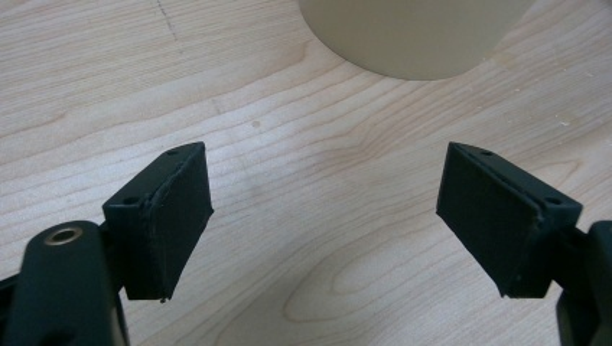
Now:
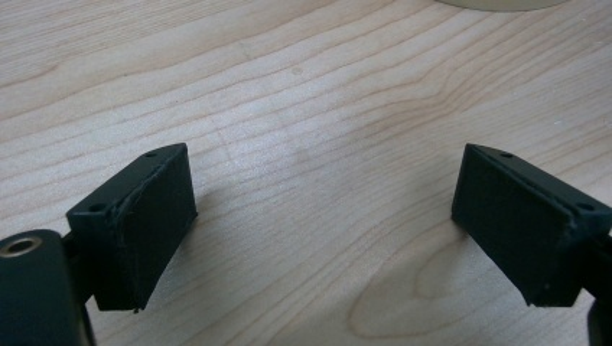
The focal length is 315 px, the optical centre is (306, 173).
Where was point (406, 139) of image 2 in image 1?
[334, 179]
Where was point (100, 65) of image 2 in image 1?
[100, 114]
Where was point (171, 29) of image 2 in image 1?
[157, 86]
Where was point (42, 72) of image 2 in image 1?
[53, 119]
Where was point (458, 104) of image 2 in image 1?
[374, 153]
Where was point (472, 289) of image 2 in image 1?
[371, 287]
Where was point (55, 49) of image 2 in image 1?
[63, 100]
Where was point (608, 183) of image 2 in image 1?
hidden
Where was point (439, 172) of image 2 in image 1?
[355, 204]
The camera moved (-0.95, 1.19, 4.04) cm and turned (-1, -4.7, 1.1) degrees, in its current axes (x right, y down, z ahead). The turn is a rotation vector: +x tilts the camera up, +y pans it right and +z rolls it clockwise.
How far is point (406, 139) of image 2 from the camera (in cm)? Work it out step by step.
Same point in image 1: (334, 179)
Lens distortion: small
Without the rotation = (334, 179) rotated by (1, 4.7, -1.1) degrees = (360, 173)
Disparity in x = 360 − 406 = -46 px
Pixels from centre = 360 − 306 = 54 px
Depth = (focal length × move right − pixels from centre × move ahead) ÷ disparity = (315 × (-0.95) − 54 × 4.04) ÷ (-46) = (-299.25 − 218.16) ÷ (-46) = -517.41 ÷ (-46) = 11.2 cm
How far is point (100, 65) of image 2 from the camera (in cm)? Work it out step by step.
Same point in image 1: (100, 114)
Lens distortion: small
Without the rotation = (100, 114) rotated by (1, 4.7, -1.1) degrees = (133, 115)
Disparity in y = 115 − 65 = 50 px
Pixels from centre = 115 − 173 = -58 px
Depth = (focal length × move down − pixels from centre × move ahead) ÷ disparity = (315 × 1.19 − (-58) × 4.04) ÷ 50 = (374.85 − (-234.32)) ÷ 50 = 609.17 ÷ 50 = 12.2 cm
